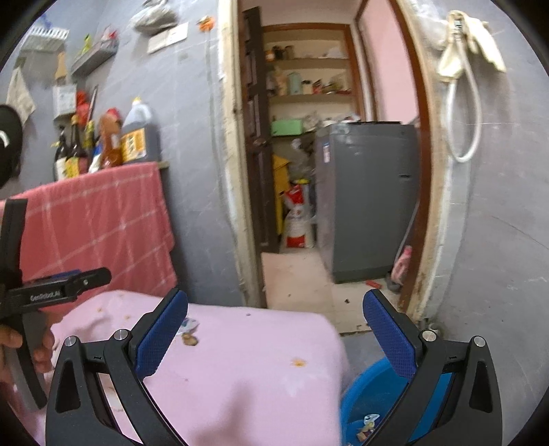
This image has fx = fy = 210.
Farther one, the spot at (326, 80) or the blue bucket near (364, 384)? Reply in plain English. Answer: the spot at (326, 80)
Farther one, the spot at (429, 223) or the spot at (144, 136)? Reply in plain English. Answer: the spot at (429, 223)
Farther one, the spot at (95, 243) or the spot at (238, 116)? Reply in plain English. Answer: the spot at (238, 116)
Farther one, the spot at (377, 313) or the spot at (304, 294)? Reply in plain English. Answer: the spot at (304, 294)
